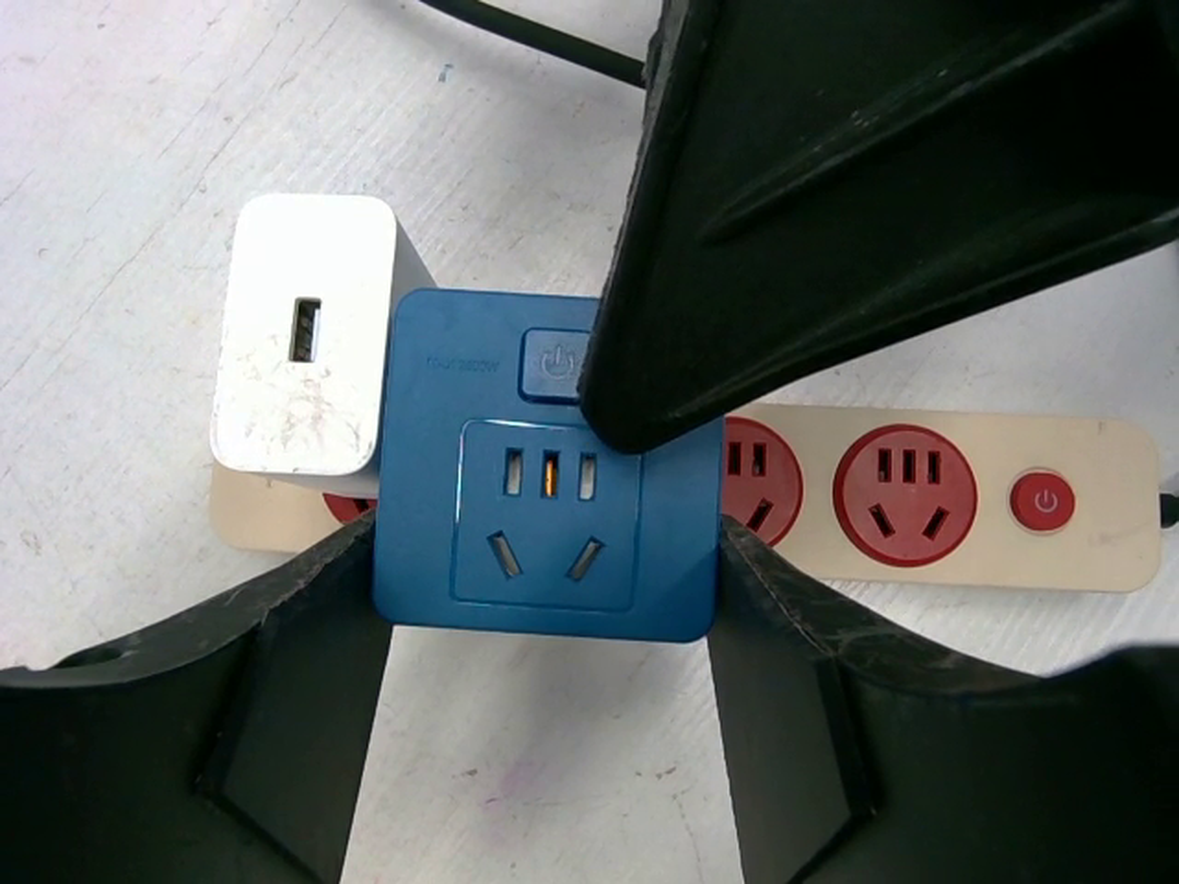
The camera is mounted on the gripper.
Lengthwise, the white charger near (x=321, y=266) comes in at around 5.5 cm.
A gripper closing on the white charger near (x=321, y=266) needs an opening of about 3.2 cm.
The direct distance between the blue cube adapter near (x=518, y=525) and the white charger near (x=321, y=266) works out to 6.2 cm.
